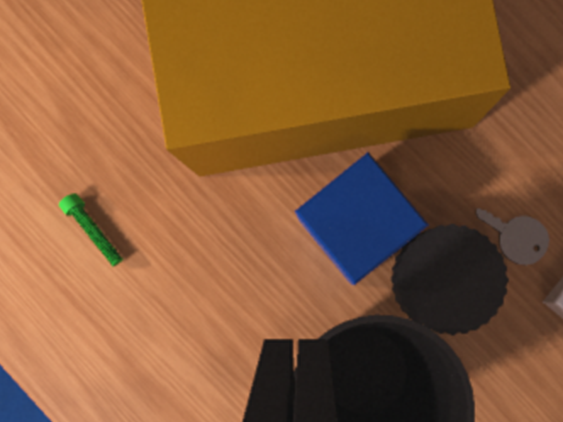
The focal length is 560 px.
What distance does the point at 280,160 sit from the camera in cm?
33.2

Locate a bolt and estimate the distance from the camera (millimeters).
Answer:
(90,227), 333 millimeters

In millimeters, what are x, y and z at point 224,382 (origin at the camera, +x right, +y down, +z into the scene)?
(-33, 100, 325)

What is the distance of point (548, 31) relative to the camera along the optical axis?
335 mm

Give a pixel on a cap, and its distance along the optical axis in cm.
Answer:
(450, 278), 29.3 cm

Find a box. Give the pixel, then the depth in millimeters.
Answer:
[316, 39], 272 millimeters

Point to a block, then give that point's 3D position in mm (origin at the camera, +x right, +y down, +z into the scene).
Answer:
[360,219], at (40, 4, 282)

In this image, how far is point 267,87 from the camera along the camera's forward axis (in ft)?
0.891

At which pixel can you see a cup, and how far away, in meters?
(401, 399), 0.305 meters

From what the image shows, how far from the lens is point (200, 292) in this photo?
1.090 feet

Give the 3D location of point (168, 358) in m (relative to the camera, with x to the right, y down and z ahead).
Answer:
(-0.066, 0.087, 0.329)

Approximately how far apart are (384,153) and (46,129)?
20.3 centimetres

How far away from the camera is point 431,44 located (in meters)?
0.268

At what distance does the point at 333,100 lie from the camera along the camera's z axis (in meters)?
0.268

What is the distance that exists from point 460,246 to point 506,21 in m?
0.145

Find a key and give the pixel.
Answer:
(518,238)

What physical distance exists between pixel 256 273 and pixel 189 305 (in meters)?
0.044

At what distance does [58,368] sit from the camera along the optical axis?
0.334 meters

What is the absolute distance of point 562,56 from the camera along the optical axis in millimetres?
332
